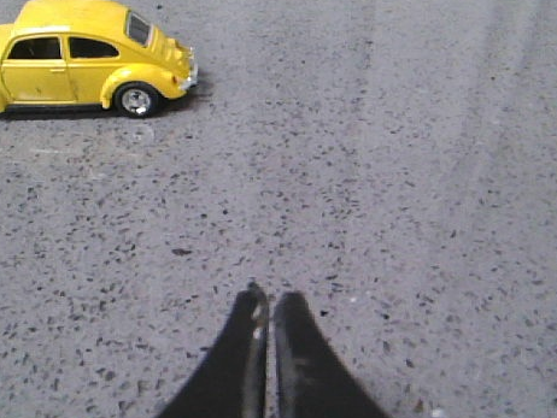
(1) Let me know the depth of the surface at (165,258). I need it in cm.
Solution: I'd say 18.8 cm.
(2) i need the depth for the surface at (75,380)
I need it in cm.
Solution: Depth: 15.5 cm.
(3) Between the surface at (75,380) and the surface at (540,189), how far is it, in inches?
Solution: About 6.7 in.
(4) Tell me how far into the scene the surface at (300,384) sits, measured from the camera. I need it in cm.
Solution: It's about 8.2 cm away.
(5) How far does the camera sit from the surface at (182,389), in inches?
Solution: Its depth is about 3.2 in.
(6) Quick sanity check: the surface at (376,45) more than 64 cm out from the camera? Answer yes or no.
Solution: no
